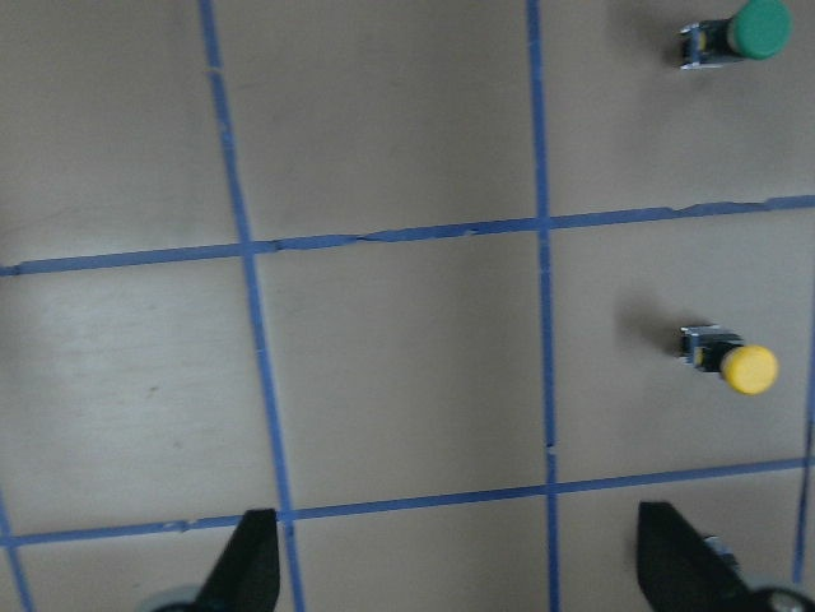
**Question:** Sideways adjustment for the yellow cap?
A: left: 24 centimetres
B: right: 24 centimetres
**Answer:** B

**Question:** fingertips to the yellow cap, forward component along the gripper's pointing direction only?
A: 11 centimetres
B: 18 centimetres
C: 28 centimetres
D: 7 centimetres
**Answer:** C

